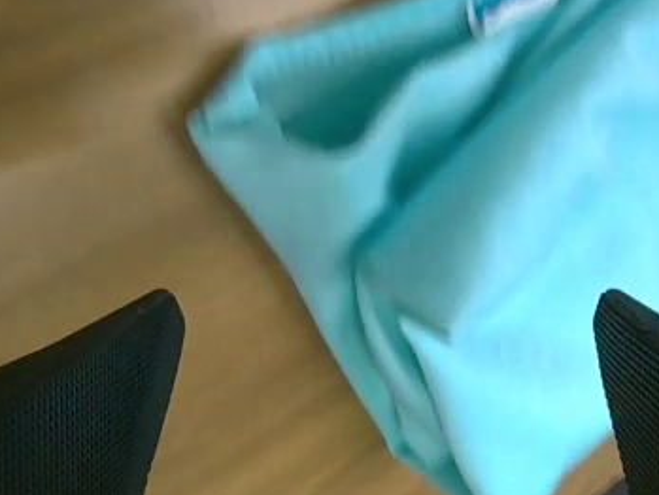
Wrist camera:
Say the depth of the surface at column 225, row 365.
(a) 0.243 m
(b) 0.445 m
(a) 0.243 m
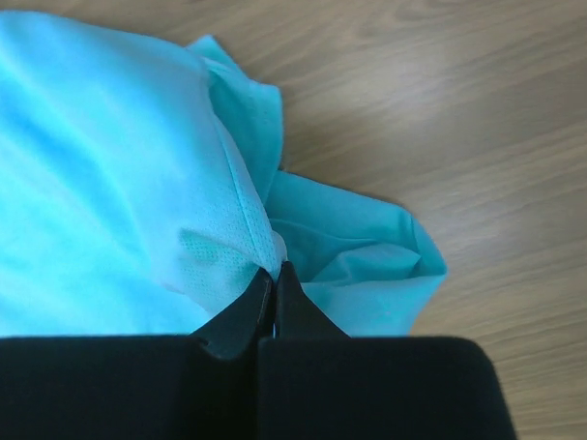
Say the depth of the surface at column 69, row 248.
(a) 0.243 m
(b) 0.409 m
(a) 0.243 m
